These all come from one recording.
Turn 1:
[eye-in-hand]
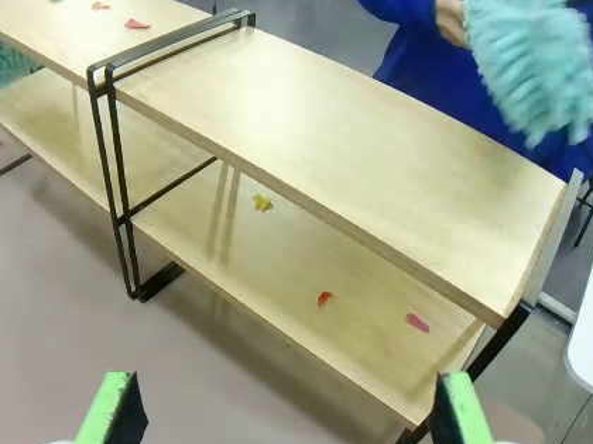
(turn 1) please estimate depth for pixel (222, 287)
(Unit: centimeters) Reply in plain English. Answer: Around 53 cm.
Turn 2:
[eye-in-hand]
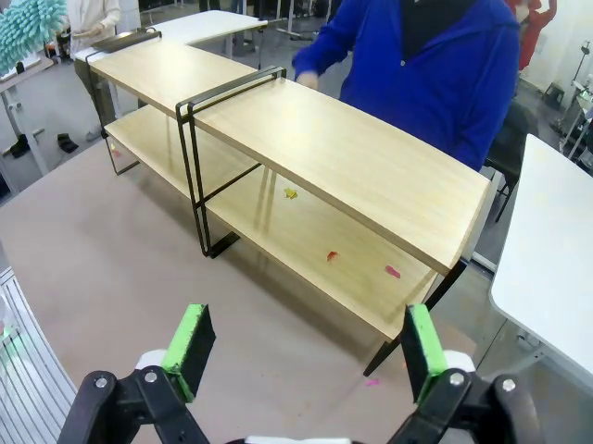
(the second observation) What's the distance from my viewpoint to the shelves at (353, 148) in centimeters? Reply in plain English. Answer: Approximately 42 cm.
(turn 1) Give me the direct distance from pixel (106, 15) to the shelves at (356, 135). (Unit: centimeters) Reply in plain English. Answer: Just about 36 cm.
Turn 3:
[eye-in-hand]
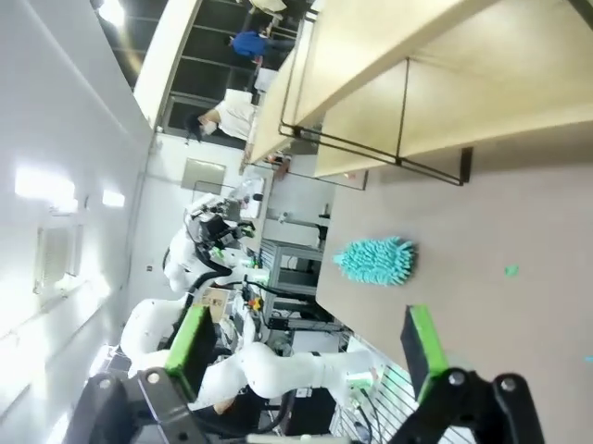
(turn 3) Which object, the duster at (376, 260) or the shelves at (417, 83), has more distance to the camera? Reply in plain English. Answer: The duster, I'd say.
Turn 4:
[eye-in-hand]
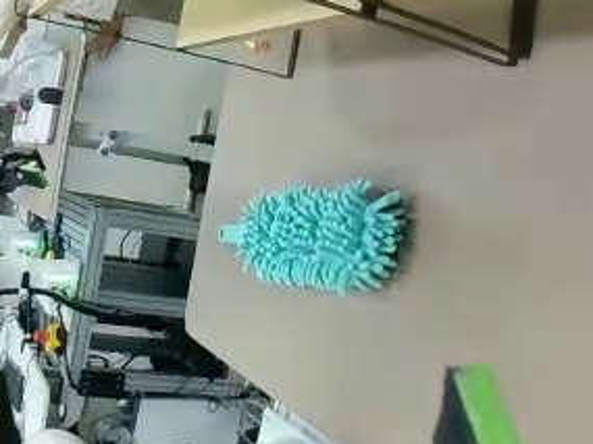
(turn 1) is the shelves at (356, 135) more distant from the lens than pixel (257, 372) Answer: No.
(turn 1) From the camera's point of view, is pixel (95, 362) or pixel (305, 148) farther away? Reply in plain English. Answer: Pixel (95, 362) is farther.
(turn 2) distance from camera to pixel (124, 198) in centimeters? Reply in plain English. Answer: About 79 cm from the camera.
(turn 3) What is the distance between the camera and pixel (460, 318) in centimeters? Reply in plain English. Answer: Roughly 52 cm from the viewpoint.
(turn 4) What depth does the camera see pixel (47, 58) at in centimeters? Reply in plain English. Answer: Its depth is about 224 cm.
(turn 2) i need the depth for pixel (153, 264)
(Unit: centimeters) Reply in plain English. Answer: I'd estimate 67 cm.
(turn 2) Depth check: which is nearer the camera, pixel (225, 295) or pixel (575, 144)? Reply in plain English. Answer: Pixel (225, 295) is closest.
